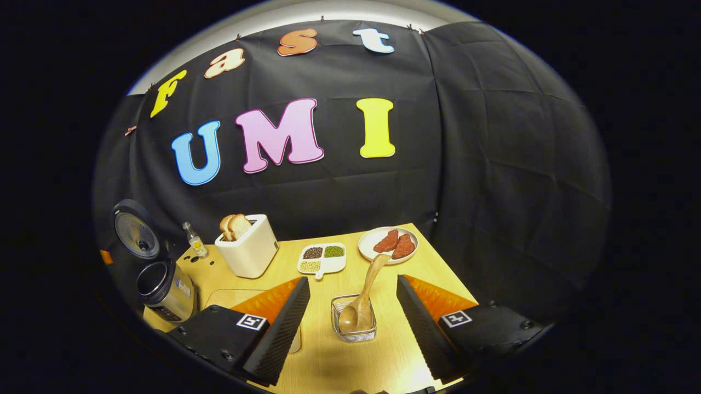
Q1. Tell me the distance from the viewpoint to pixel x=237, y=201.
A1. 27.3 inches

Q2. Say the depth of pixel x=402, y=320.
A2. 11.3 inches

Q3. Pixel x=243, y=187 vs pixel x=405, y=151: is the first one nearer the camera? (Y/N)
A3. Y

Q4. Distance of pixel x=322, y=92 from the lens?
A4. 24.5 inches

Q5. How far back from the lens is pixel x=340, y=177?
A5. 30.0 inches

